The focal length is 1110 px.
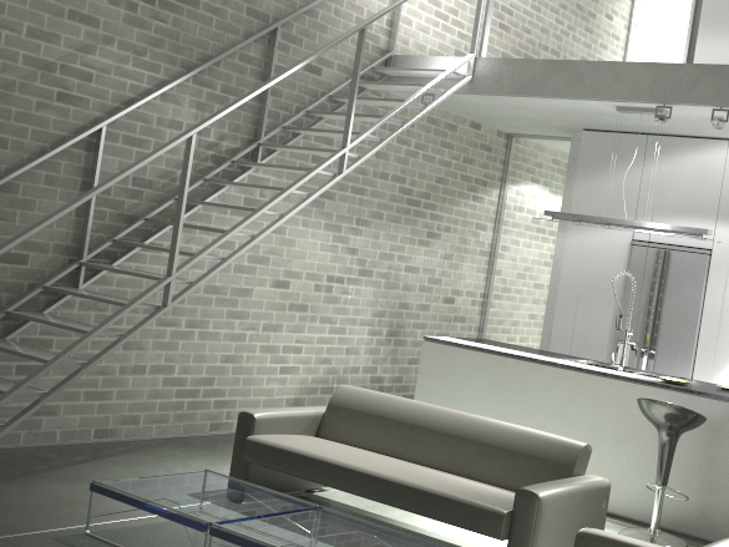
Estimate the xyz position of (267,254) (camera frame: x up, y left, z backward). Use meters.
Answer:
(0.15, 0.76, -8.85)

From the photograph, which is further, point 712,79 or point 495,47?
point 495,47

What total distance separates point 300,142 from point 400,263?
5.84 ft

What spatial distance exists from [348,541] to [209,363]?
11.9 ft

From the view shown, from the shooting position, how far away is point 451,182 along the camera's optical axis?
10688 millimetres

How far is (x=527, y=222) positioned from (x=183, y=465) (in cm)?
500

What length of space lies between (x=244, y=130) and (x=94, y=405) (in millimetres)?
2314

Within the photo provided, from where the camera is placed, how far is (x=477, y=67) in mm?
9092

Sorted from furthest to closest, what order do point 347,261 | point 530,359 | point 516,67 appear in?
point 347,261
point 516,67
point 530,359

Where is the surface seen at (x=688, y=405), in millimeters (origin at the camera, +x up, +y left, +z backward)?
(-898, -2197, -7337)

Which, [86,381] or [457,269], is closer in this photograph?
[86,381]

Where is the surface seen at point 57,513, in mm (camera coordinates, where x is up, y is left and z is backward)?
(-1244, 1575, -5902)

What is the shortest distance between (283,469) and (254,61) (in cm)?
346

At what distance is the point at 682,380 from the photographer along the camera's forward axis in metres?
7.66

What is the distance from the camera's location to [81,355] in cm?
761

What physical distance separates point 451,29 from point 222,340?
3822 mm

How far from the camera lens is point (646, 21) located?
42.8 feet

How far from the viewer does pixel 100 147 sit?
7413 mm

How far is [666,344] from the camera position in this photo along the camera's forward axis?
371 inches

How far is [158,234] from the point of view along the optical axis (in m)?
7.89

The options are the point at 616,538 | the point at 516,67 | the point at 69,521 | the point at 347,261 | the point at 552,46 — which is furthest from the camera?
the point at 552,46

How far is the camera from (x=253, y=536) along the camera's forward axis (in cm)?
498

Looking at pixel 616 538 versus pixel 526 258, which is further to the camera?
pixel 526 258
